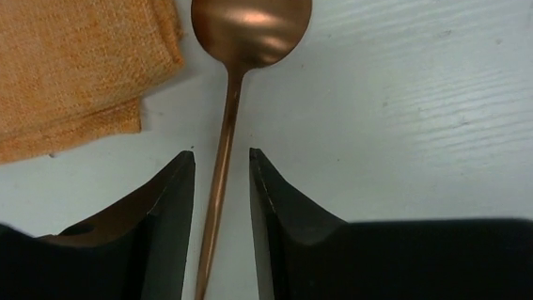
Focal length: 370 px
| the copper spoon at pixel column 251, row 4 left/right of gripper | Right |
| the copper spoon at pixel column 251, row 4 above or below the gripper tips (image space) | Above |
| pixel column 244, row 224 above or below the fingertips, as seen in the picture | Below |
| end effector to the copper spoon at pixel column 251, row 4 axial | 4 centimetres |
